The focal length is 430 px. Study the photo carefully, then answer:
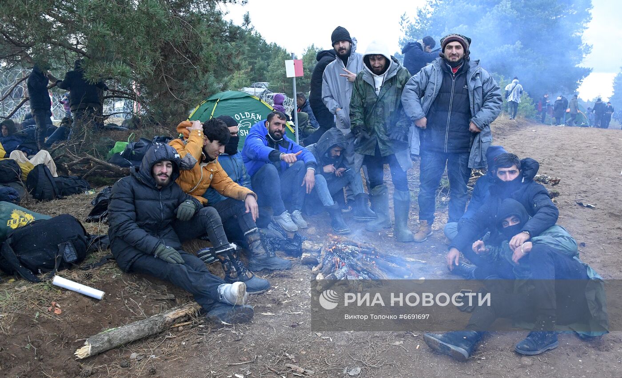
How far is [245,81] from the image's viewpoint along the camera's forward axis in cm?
1424

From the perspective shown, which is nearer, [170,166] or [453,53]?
[170,166]

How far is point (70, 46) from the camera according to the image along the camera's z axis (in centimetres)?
498

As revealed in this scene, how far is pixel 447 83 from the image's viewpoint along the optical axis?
5039 mm

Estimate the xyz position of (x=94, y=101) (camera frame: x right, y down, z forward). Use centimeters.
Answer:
(-383, -156, 766)

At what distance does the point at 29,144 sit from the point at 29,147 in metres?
0.17

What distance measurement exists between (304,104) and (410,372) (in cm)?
674

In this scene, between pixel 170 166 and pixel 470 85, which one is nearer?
pixel 170 166

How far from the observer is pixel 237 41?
830cm

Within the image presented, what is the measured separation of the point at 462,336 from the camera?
3.16 metres

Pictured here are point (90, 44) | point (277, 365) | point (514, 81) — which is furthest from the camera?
point (514, 81)

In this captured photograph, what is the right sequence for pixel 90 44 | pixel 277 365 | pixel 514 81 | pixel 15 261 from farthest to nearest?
pixel 514 81 > pixel 90 44 > pixel 15 261 > pixel 277 365

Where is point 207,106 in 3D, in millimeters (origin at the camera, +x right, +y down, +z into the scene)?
(-1705, -1364, 7152)

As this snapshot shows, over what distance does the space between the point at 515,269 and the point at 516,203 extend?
60cm

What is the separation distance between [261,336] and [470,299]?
1.84m

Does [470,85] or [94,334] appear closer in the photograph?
[94,334]

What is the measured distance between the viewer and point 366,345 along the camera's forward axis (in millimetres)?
3318

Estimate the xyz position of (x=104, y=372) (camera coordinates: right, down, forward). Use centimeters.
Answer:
(-144, 128, 302)

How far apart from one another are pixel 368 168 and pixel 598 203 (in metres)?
3.78

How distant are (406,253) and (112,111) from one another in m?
7.90

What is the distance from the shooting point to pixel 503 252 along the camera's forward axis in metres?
3.81

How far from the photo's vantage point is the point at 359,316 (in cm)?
373

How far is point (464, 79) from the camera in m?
4.99
